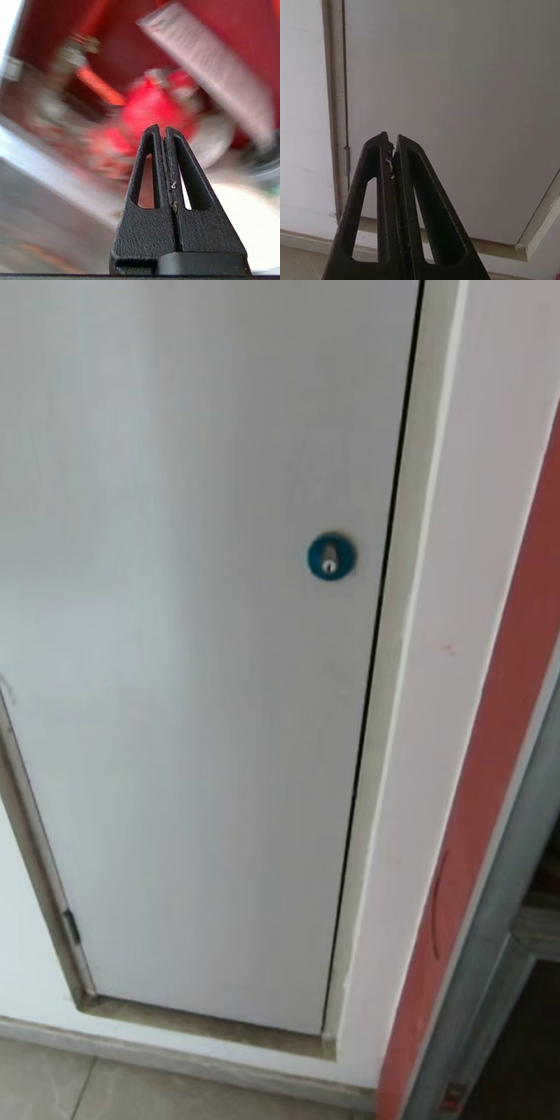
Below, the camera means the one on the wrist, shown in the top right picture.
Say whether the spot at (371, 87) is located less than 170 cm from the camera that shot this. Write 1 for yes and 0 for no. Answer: 1
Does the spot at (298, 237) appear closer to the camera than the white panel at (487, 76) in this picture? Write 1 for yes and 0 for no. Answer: 0
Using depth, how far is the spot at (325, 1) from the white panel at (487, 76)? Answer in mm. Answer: 328 mm or so.
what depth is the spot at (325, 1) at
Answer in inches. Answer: 26.6 in from the camera.
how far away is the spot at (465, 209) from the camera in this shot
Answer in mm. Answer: Estimated at 1043 mm.
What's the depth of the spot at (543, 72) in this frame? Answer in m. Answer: Looks like 0.748 m.
